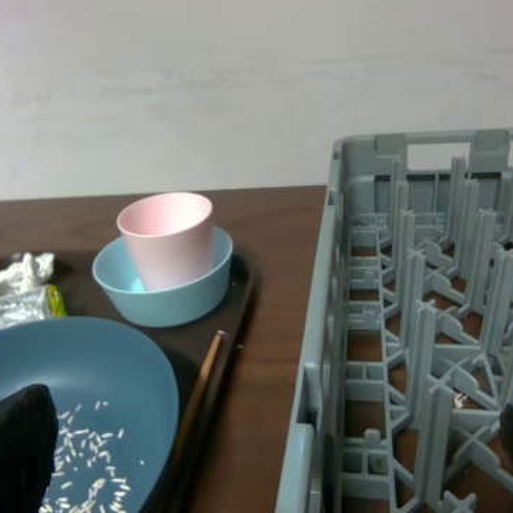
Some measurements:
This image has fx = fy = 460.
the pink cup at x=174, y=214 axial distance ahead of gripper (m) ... 0.298
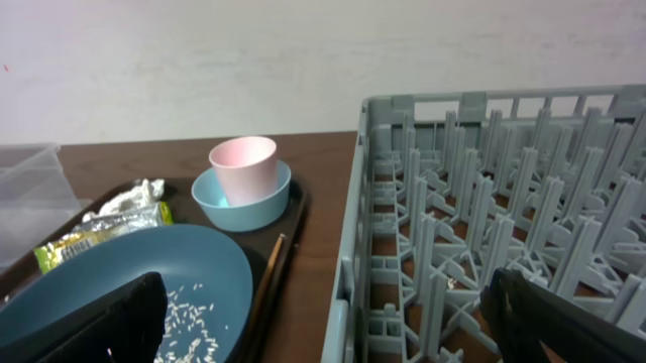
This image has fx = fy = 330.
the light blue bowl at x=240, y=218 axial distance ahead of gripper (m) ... 0.238
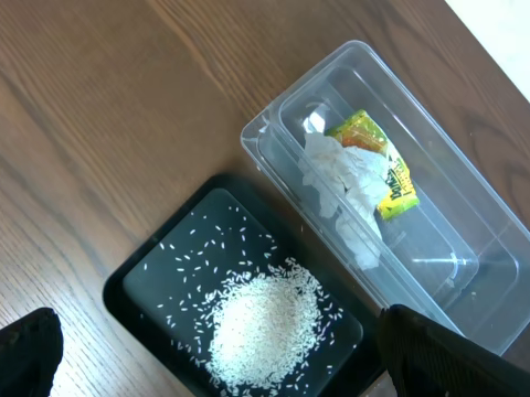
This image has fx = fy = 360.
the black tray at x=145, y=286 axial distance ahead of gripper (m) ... 0.239
